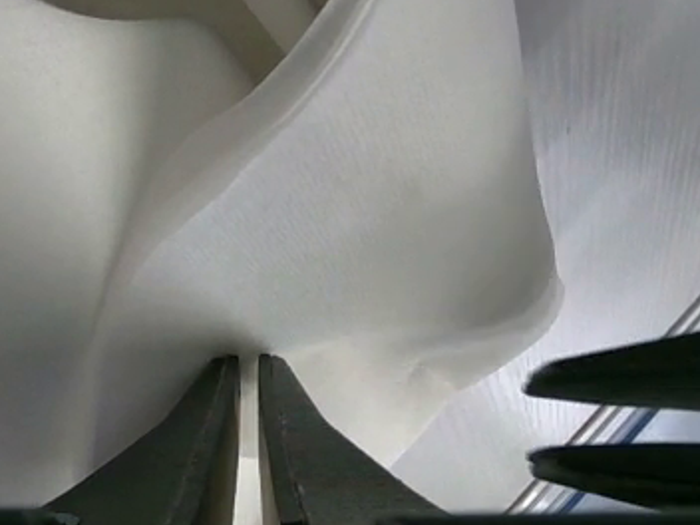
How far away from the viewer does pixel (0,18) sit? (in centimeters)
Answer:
8.9 centimeters
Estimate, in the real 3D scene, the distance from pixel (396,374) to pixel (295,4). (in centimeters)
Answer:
9.4 centimeters
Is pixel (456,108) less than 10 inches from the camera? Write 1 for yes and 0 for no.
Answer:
1
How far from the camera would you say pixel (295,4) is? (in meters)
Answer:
0.122 meters
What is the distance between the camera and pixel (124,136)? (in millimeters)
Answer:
110 millimeters
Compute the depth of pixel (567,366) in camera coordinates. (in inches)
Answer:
6.7 inches
